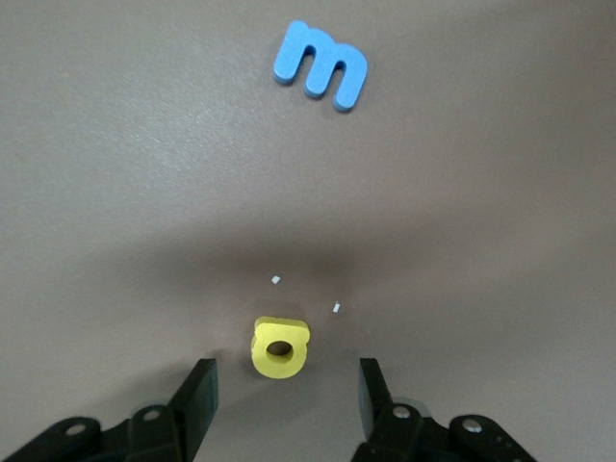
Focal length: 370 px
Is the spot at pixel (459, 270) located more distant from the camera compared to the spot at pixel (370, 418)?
yep
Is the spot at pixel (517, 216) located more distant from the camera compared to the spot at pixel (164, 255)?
yep
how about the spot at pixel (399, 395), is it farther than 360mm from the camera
nope
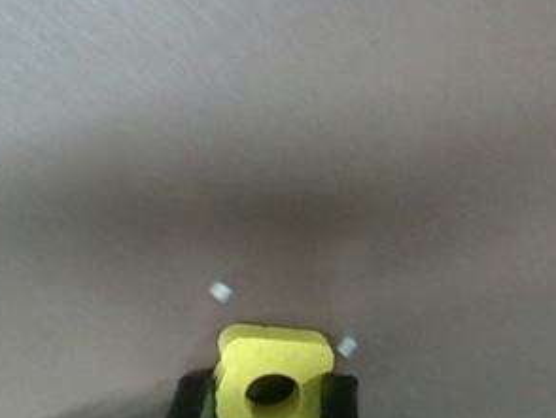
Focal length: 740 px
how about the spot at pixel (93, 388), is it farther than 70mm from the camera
yep
